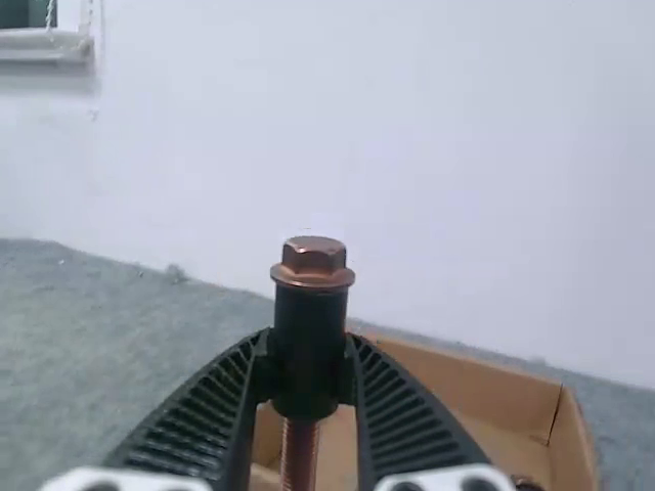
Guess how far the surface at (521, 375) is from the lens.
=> ~31.4 centimeters
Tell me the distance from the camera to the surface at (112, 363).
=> ~34.3 centimeters
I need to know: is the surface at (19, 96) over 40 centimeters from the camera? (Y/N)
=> Y
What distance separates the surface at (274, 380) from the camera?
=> ~11.9 centimeters
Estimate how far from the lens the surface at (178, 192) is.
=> ~52.0 centimeters
